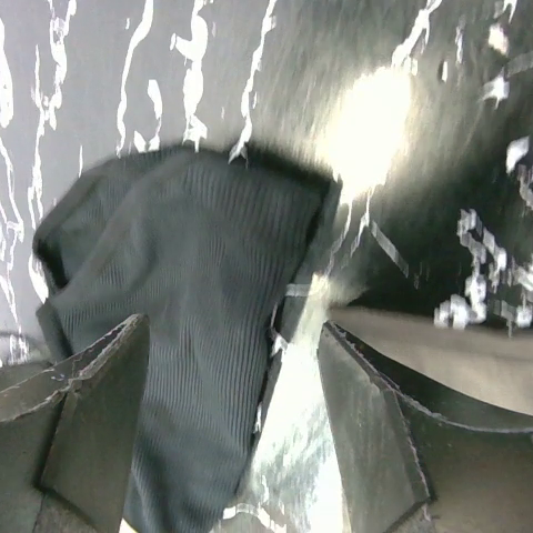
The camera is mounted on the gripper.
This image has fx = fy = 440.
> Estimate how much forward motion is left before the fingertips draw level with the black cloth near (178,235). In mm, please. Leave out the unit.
42
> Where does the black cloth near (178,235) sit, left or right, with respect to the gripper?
left
